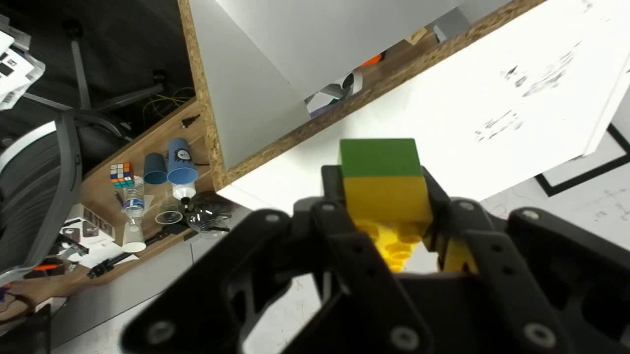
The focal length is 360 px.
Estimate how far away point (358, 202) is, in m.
0.146
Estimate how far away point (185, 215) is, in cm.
141.7
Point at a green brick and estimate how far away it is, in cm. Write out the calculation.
Pixel: (372, 158)
Endpoints: (339, 158), (418, 157)
Apparent size = √((418 − 339)² + (158 − 157)²) = 79 px
Real size ≈ 3.5 cm
Distance = focal length × real size / apparent size = 360 × 3.5 / 79 = 15.9 cm
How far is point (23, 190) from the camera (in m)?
1.171
